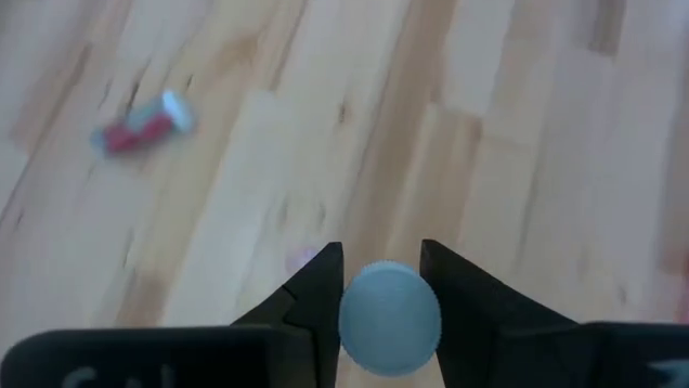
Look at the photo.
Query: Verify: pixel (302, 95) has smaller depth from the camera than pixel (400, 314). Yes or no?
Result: no
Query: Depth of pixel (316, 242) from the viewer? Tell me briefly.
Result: Around 24.2 centimetres.
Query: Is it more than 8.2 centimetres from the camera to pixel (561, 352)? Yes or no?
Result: no
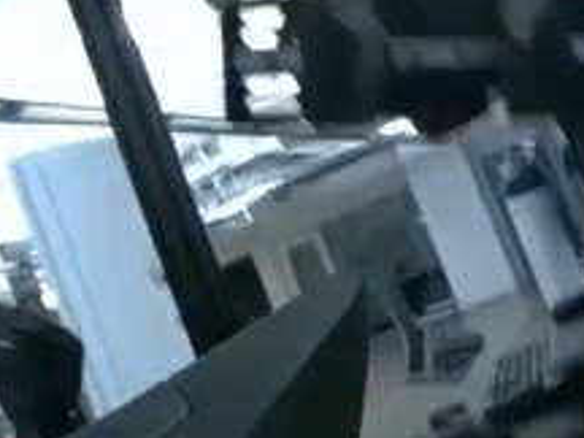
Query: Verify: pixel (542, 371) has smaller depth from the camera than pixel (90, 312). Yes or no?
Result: yes
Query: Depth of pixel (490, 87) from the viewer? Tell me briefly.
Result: Around 37.3 centimetres.
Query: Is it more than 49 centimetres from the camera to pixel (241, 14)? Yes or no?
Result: no
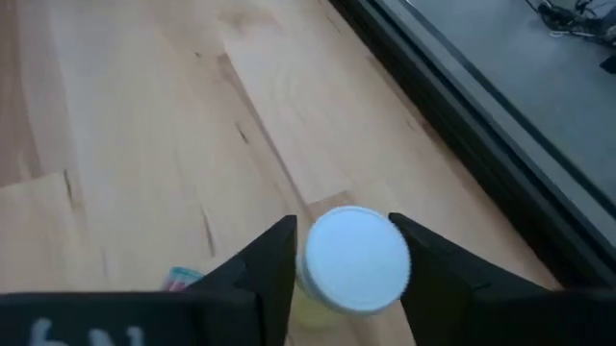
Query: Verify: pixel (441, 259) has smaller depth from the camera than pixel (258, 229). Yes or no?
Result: yes
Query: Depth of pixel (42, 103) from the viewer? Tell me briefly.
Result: Around 15.0 centimetres.
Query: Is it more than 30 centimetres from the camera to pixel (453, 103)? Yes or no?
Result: no
